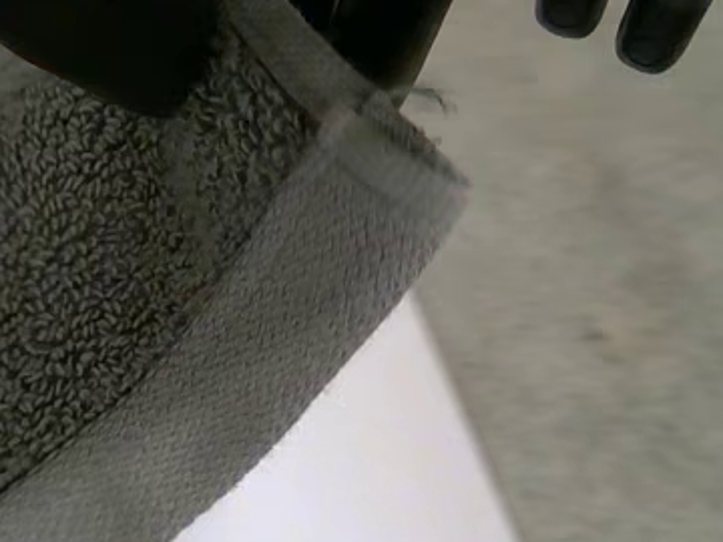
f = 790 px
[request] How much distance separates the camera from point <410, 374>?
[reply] 52.8 cm
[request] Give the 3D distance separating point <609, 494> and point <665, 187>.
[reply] 20.5 cm
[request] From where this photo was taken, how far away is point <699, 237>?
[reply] 50.3 cm
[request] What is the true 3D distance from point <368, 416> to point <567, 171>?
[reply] 21.4 cm
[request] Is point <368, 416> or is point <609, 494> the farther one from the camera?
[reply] point <609, 494>
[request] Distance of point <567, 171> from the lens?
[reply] 53.3 cm
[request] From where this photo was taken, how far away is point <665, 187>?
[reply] 50.9 cm
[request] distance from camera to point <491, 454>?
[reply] 56.4 cm
